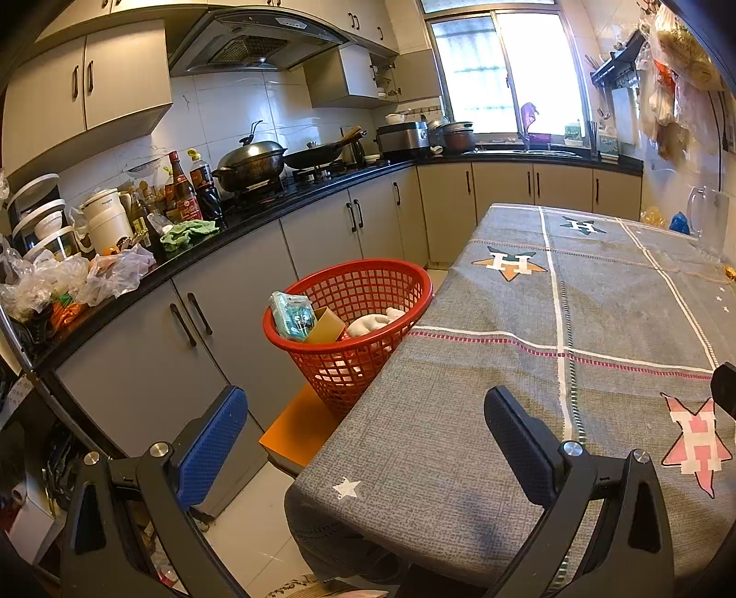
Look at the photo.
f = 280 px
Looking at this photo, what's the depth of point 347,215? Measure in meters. 1.113 m
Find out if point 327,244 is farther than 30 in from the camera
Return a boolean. true
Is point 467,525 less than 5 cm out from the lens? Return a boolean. false
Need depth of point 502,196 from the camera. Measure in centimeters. 142.2 cm
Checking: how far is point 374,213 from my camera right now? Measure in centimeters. 127.8 cm
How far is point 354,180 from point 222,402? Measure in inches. 46.0 in
